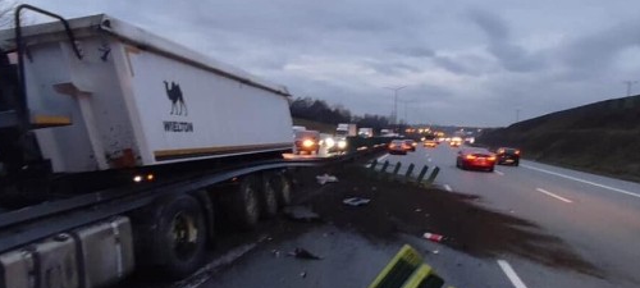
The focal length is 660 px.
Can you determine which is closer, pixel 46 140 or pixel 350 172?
pixel 46 140

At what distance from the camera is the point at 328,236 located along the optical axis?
1143 cm

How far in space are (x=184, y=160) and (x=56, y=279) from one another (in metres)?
3.19

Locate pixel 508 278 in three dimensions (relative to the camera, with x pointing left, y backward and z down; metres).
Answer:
(-2.41, -8.40, 1.71)

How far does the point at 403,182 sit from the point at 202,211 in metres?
14.4

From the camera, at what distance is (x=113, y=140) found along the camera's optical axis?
691cm

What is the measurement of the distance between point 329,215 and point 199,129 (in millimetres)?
5529

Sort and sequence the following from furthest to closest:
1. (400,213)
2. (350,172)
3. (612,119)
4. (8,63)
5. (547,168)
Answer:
1. (612,119)
2. (547,168)
3. (350,172)
4. (400,213)
5. (8,63)

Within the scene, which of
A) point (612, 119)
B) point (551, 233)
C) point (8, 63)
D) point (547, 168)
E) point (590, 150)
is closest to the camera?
point (8, 63)

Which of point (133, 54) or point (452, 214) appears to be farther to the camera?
point (452, 214)

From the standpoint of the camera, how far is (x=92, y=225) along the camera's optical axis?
6.32 m

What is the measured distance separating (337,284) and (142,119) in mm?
2945

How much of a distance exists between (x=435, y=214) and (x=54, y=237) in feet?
33.9

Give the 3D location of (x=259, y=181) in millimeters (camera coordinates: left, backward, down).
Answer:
(1136, -12314, 689)

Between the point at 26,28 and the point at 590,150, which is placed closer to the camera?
the point at 26,28

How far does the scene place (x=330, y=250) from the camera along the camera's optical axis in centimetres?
1009

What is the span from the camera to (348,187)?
2002cm

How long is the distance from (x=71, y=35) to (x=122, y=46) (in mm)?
506

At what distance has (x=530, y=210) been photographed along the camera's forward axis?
16.4m

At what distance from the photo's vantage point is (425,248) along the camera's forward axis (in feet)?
34.5

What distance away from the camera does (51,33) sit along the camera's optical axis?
258 inches

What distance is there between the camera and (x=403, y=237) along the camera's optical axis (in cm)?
1154

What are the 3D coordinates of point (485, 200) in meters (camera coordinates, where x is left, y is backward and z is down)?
(-4.66, -18.46, 1.58)
